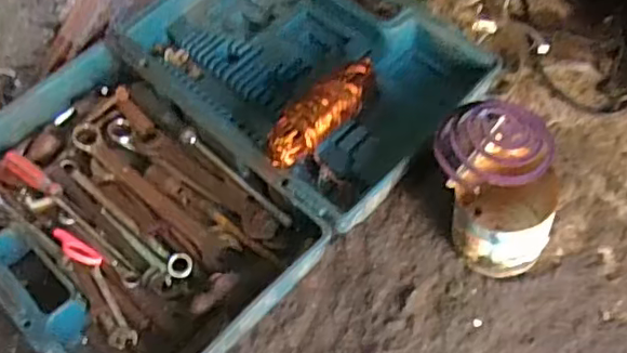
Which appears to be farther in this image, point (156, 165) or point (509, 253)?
point (156, 165)

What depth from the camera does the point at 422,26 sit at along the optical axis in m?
0.802

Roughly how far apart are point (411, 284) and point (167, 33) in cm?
47.5

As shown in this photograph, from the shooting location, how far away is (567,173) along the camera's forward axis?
2.497 ft

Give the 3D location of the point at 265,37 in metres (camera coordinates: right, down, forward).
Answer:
(-0.065, -0.188, 0.867)

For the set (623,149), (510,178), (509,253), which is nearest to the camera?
(510,178)

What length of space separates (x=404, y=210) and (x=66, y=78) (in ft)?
1.552

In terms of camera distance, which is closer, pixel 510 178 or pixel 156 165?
pixel 510 178

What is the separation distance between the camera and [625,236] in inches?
27.91

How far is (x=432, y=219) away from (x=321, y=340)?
188 millimetres

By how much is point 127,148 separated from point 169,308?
225mm

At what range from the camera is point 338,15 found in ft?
2.835

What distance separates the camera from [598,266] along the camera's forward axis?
703mm

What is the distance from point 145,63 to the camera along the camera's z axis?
800 mm

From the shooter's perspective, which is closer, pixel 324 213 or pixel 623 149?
pixel 324 213

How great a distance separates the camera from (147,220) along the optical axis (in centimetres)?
75.7

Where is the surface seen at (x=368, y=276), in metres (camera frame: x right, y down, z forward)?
(0.061, 0.112, 0.720)

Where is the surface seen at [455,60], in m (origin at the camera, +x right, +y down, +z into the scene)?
(0.175, -0.143, 0.791)

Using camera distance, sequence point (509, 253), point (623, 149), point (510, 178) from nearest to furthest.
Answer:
point (510, 178) < point (509, 253) < point (623, 149)

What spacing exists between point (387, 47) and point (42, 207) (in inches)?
18.32

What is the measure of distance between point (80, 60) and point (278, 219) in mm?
355

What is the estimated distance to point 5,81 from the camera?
902 millimetres

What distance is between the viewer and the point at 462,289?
701 mm
